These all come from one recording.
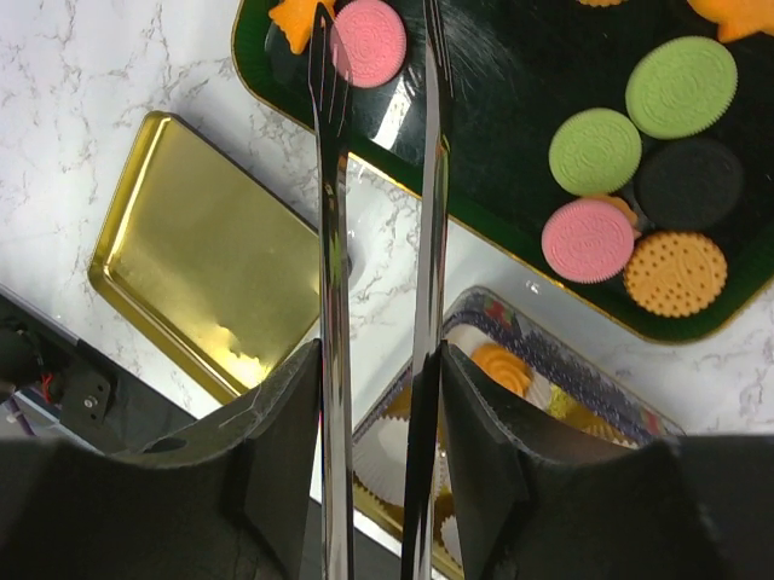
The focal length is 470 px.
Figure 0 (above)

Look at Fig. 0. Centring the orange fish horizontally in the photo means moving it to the left.
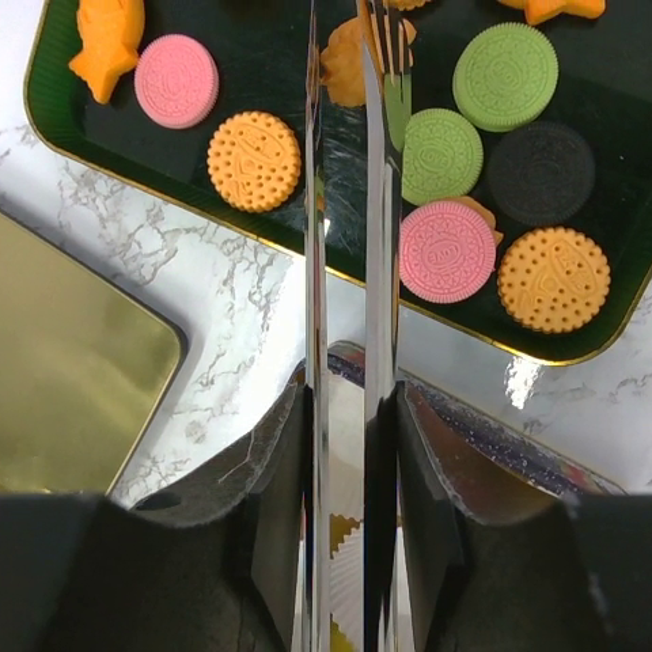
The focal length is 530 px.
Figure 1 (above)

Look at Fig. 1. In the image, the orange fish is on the left.
